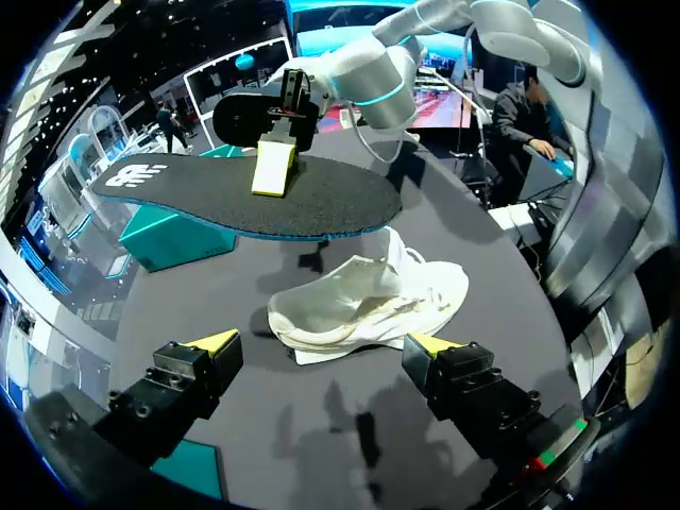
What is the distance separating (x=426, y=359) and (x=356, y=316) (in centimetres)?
15.7

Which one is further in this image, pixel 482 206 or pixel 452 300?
pixel 482 206

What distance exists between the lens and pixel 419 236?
1.392 ft

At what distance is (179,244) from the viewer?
422 mm

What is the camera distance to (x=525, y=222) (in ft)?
2.173

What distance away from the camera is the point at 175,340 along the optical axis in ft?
1.110

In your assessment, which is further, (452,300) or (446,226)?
(446,226)

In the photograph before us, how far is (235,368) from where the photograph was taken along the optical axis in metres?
0.089

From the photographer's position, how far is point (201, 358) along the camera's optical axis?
0.202 feet

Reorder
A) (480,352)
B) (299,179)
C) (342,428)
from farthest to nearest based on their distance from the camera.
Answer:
(342,428)
(299,179)
(480,352)

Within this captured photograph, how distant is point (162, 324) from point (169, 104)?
6.656 meters

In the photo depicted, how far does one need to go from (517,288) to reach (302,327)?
0.383 m

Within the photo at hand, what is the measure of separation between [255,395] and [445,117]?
2990mm

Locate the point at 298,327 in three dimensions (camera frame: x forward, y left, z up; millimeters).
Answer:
(243, 40, -83)

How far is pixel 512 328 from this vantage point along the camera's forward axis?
267 millimetres

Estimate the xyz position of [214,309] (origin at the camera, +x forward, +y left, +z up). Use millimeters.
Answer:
(379, 227, -106)

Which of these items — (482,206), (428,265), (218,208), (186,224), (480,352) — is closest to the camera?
(480,352)

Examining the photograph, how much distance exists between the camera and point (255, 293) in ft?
1.283

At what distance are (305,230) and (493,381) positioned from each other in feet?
0.388

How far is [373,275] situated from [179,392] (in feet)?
0.787

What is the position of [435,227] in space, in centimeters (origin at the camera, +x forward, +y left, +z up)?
(43.4, -21.3, 5.5)

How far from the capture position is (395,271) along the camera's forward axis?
208 millimetres

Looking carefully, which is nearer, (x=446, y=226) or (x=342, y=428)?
(x=342, y=428)
